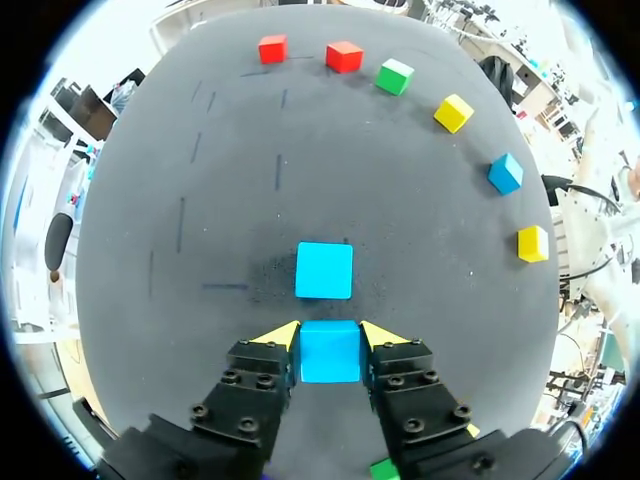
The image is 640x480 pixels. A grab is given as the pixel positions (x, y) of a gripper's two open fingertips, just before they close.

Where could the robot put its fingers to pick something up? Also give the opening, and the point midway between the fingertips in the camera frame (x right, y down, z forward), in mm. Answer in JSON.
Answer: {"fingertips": [[281, 270], [361, 273]], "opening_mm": 52, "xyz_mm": [-5, 18, 136]}

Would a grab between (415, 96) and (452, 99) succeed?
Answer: No

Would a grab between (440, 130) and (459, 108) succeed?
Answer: Yes

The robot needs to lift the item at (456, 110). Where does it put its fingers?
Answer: [[432, 102], [467, 133]]

